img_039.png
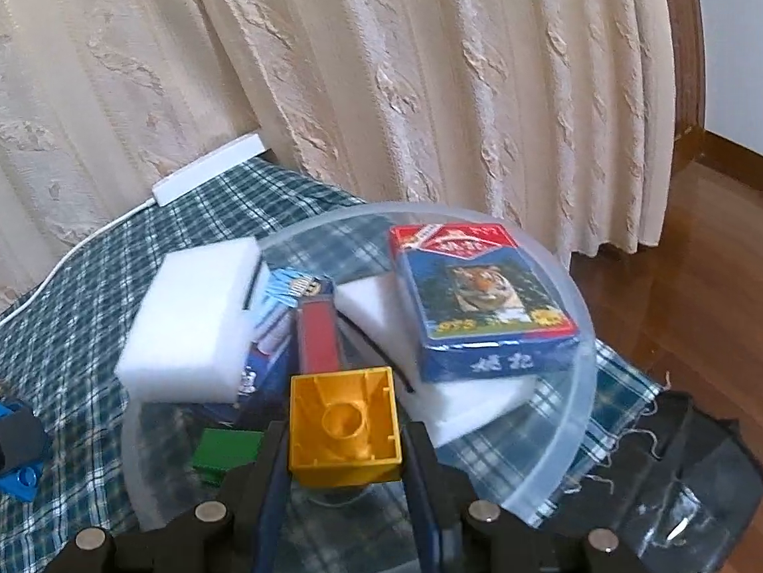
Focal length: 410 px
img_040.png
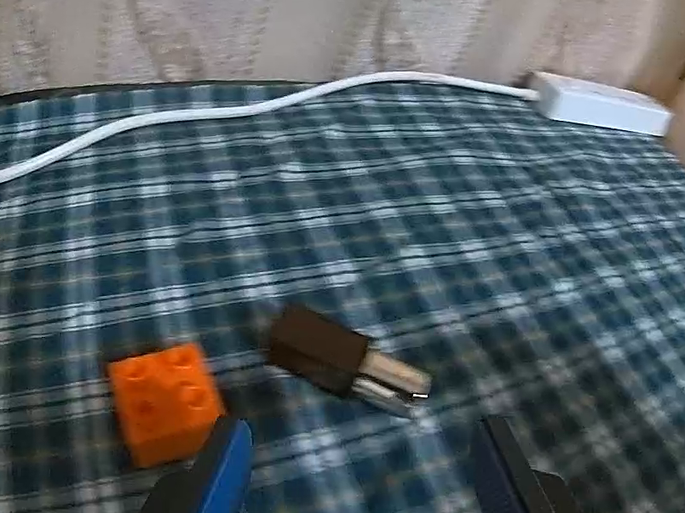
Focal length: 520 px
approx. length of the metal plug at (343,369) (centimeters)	6
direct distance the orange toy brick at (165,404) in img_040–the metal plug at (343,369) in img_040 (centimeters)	6
